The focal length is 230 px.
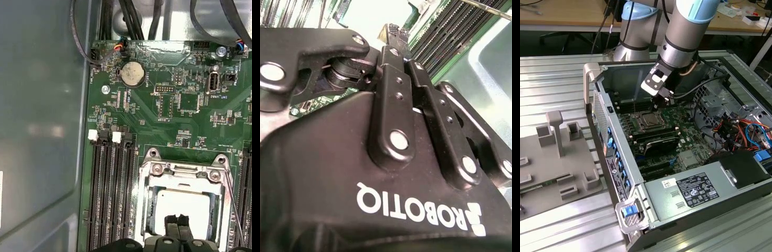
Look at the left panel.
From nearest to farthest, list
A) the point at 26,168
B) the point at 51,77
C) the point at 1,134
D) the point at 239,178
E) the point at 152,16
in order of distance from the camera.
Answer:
the point at 1,134, the point at 26,168, the point at 51,77, the point at 239,178, the point at 152,16

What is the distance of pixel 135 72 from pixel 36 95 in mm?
88

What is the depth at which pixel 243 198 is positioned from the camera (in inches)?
7.24

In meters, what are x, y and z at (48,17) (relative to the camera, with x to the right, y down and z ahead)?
(-0.048, -0.067, 0.144)

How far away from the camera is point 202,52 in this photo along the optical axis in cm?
19.2

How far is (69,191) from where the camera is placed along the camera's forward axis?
0.639 feet

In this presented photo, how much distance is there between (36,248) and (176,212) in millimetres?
107

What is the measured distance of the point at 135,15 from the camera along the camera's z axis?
0.696ft

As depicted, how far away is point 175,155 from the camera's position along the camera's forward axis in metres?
0.196

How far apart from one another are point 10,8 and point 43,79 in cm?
4.3

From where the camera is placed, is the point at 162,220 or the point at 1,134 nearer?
the point at 1,134

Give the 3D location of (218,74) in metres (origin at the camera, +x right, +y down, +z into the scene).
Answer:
(0.069, -0.039, 0.177)

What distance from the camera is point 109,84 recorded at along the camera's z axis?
0.679ft

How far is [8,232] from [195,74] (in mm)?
171

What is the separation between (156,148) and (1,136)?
0.123 metres

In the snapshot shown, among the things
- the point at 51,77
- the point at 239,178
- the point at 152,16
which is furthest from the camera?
the point at 152,16

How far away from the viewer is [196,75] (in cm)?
19.3

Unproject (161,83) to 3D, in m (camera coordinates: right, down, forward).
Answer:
(0.030, -0.036, 0.198)

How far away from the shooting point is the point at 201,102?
19.2 cm

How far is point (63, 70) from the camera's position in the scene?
169 millimetres

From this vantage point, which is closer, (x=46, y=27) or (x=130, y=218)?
(x=46, y=27)

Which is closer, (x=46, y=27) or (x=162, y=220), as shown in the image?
(x=46, y=27)

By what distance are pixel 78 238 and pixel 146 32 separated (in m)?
0.201
